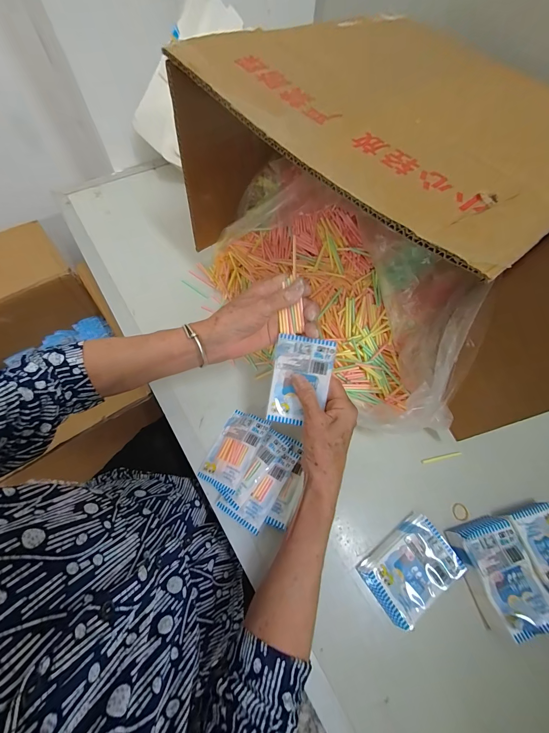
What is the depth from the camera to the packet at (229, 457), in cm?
39.3
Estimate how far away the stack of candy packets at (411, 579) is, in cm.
35.3
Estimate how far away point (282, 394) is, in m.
0.338
